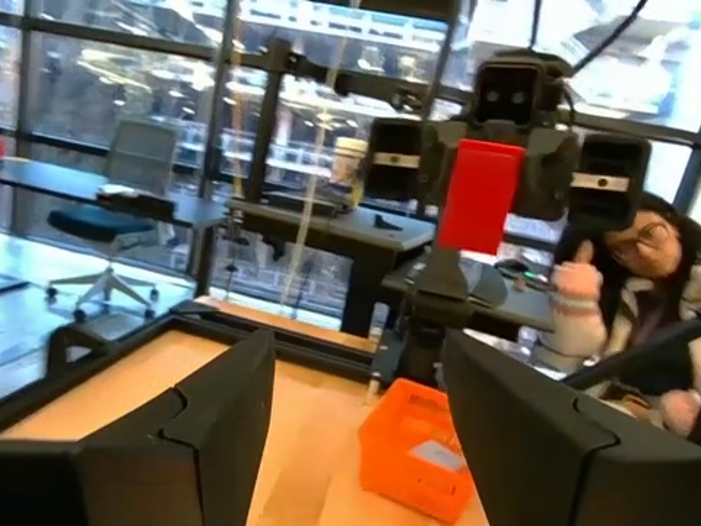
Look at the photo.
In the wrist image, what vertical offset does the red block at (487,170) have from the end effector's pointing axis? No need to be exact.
16 mm up
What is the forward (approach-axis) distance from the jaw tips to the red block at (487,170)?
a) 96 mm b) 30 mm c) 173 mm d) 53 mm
c
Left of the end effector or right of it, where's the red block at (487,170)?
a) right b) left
a
